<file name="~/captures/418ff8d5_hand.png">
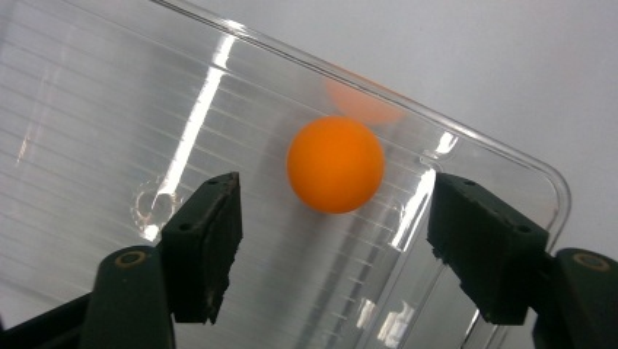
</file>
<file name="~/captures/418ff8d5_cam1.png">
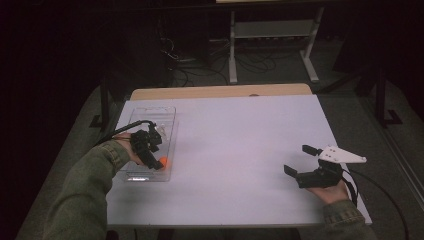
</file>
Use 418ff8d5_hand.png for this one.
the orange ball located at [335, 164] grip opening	39 mm
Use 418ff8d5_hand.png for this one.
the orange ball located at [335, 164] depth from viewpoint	121 mm
